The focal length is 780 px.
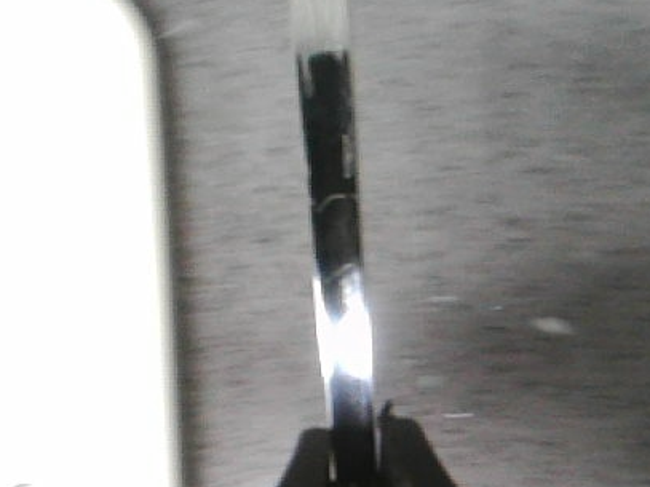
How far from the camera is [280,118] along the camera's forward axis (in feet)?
0.797

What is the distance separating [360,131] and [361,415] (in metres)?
0.144

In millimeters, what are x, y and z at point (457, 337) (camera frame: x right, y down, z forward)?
(38, 27, 225)

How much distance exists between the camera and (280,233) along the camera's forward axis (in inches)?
9.39

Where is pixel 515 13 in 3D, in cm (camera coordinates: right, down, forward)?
(5.6, -6.8, 23.4)

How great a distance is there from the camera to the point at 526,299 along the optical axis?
0.730 feet

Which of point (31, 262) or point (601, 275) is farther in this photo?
point (31, 262)

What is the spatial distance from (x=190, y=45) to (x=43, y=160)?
59 mm

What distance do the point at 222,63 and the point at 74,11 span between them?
4.9 centimetres

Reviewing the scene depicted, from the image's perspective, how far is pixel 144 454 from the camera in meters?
0.236

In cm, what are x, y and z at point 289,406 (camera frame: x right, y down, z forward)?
(-1.0, 4.8, 23.1)

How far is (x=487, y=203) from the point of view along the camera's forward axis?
0.749 ft

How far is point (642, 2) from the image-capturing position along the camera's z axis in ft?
0.747

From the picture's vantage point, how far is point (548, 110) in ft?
0.750

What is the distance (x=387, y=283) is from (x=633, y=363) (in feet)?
0.236

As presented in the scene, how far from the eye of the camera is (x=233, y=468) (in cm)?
23.2

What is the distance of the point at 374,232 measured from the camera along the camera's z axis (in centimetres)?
23.3

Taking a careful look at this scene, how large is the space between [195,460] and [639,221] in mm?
146

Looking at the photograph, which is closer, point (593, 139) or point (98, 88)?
point (593, 139)

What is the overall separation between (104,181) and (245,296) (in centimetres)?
5.8
